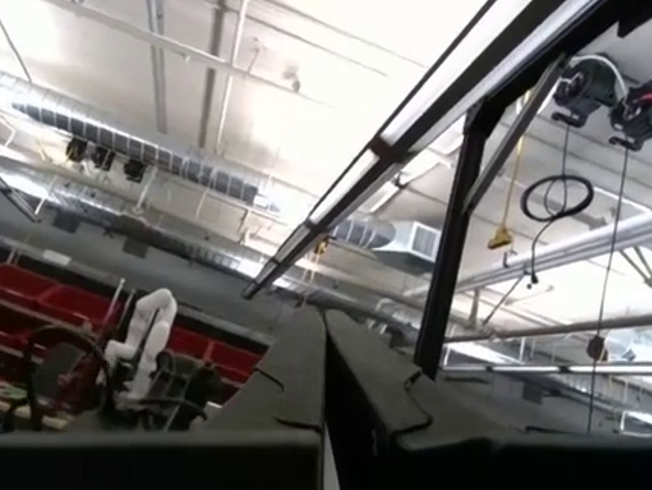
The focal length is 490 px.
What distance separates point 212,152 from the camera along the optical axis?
153.39 inches

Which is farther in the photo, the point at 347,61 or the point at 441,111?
the point at 347,61

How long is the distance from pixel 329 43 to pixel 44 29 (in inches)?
80.41

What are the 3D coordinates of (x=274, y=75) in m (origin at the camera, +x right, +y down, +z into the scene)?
(-0.335, -1.075, 3.110)

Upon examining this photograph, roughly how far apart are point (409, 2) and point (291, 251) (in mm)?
1903

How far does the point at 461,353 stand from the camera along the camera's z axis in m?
5.09

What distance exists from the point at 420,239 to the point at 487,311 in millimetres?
1514

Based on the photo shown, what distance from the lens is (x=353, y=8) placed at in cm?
253.9

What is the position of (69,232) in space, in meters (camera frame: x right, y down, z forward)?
(-2.445, -0.123, 4.459)

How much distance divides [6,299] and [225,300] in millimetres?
1988

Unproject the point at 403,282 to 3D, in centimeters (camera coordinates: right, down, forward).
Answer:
(73.4, 36.2, 485.9)

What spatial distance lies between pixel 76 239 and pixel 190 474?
5.08 m

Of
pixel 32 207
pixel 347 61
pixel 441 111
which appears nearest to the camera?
pixel 441 111

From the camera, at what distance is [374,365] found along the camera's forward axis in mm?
79

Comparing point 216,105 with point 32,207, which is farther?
point 32,207

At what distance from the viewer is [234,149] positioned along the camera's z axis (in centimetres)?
387.8

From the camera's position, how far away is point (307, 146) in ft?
11.89

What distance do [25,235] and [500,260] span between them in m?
4.11

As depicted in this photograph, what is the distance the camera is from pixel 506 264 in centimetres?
377.1

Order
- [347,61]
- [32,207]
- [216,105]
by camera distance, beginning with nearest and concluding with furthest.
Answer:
[347,61]
[216,105]
[32,207]

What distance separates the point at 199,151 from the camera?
3794mm

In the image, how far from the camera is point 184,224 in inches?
184.33

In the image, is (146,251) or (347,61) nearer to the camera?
(347,61)
